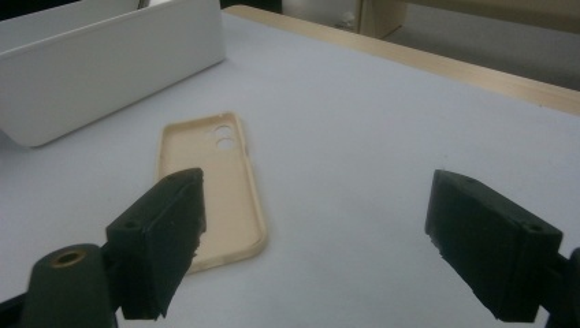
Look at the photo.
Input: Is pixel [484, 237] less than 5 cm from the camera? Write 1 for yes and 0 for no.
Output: 0
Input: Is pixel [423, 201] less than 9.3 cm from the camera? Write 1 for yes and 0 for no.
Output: 0
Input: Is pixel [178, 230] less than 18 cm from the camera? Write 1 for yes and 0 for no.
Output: 1
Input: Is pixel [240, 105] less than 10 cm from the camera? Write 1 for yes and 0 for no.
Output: 0
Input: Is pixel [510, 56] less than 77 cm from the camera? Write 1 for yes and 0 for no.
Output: 0
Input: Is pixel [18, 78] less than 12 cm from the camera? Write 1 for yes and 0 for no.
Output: 0
